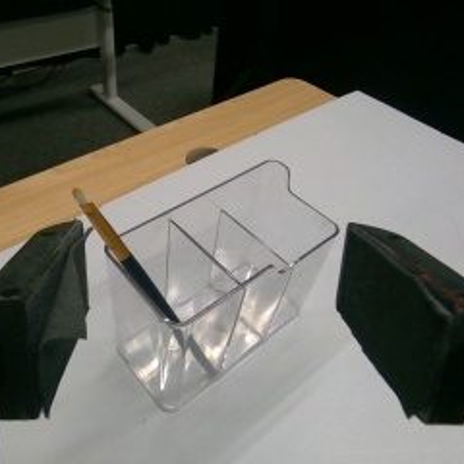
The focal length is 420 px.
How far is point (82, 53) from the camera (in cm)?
203.6
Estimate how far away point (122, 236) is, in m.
0.21
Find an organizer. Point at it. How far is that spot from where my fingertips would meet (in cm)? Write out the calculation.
Where the fingertips would meet: pixel (208, 260), depth ≈ 11.4 cm
Organizer: pixel (231, 252), depth ≈ 26.7 cm
Forward = object depth - fingertip depth = 26.7 - 11.4 = 15.3 cm
Right of the fingertips ≈ 2.7 cm
Down from the fingertips ≈ 0.5 cm
Distance = √(forward² + right² + down²) = √(15.3² + 2.7² + 0.5²) = 15.5 cm
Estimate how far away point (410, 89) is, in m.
0.81
